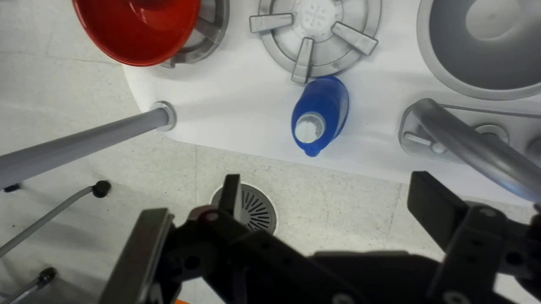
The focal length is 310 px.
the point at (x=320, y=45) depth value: 14.0 inches
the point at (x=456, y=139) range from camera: 7.6 inches
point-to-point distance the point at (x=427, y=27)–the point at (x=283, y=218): 29.3 inches
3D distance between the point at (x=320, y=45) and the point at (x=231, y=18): 4.6 inches
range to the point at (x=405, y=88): 13.6 inches
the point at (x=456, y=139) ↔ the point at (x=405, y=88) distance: 6.6 inches
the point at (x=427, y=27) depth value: 11.9 inches
